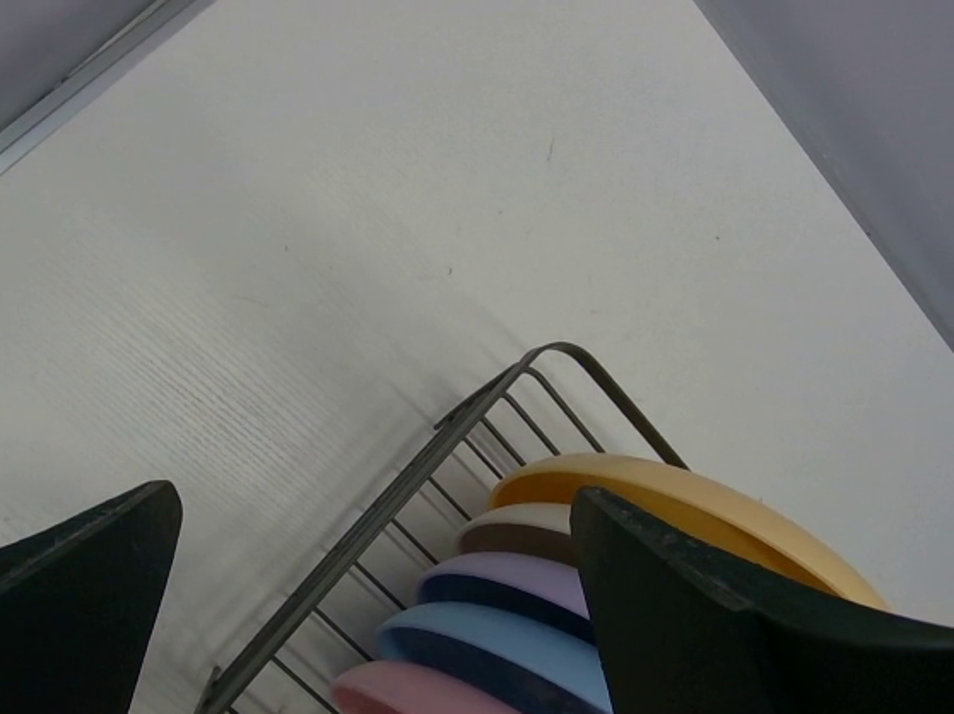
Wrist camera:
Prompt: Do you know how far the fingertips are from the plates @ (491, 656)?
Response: From the fingertips, the distance to the plates @ (491, 656) comes to 0.11m.

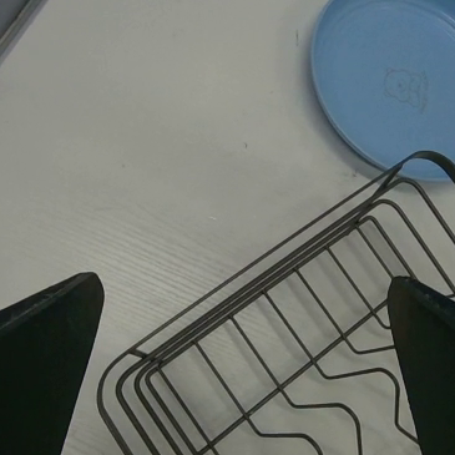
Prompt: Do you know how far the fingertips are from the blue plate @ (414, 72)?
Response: From the fingertips, the distance to the blue plate @ (414, 72) comes to 0.37m.

